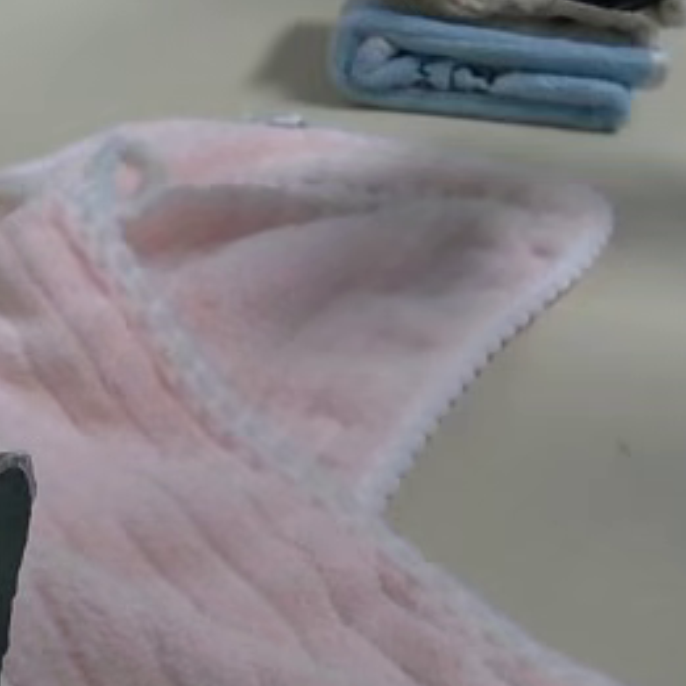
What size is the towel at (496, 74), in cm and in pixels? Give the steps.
Real span ~ 14.4 cm
Opposite edges: (331, 45), (631, 98)
Span in pixels = sqrt((631 - 331)**2 + (98 - 45)**2) = 305 px
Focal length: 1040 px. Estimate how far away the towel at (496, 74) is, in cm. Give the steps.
Depth = focal length * real span / span in pixels = 1040 * 14.4 / 305 = 49.1 cm
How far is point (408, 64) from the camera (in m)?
0.50
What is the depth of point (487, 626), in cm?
21.9
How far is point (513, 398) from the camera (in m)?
0.30
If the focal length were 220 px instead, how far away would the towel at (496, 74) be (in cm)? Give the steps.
Depth = focal length * real span / span in pixels = 220 * 14.4 / 305 = 10.4 cm
